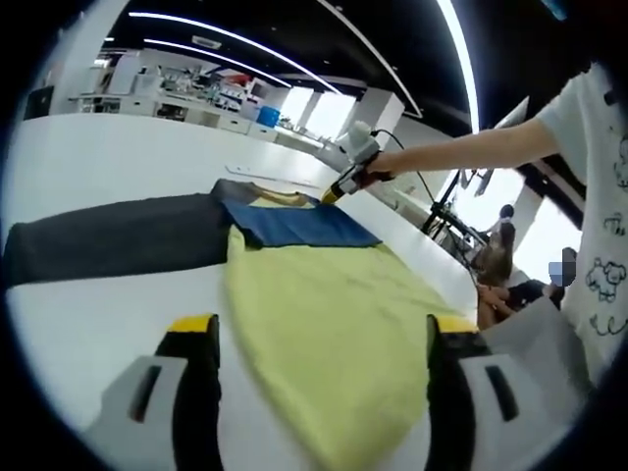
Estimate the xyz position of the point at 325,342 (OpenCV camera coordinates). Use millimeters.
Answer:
(3, 103, 170)

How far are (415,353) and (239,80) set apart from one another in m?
6.957

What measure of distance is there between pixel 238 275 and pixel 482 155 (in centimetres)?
44.2

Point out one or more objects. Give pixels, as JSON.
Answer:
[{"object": "white table", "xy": [88, 157]}, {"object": "white printed shirt", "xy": [603, 196]}, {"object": "dark grey sleeve", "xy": [118, 240]}]

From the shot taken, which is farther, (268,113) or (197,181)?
(268,113)

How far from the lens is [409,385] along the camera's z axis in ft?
0.502

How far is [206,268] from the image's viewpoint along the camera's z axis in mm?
180

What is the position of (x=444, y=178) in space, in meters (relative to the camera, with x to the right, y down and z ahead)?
(2.942, -1.254, 4.250)

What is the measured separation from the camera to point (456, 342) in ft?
0.236

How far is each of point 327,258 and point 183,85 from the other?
19.793ft

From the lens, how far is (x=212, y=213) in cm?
26.0

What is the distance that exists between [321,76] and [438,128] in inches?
135.73

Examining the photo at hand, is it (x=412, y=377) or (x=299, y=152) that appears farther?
(x=299, y=152)

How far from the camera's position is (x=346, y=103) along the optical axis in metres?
5.075

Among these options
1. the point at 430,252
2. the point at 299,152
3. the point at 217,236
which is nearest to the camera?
the point at 217,236

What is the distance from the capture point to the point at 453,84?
226.4 cm

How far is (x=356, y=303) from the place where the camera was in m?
0.239

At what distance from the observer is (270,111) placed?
7.778 feet
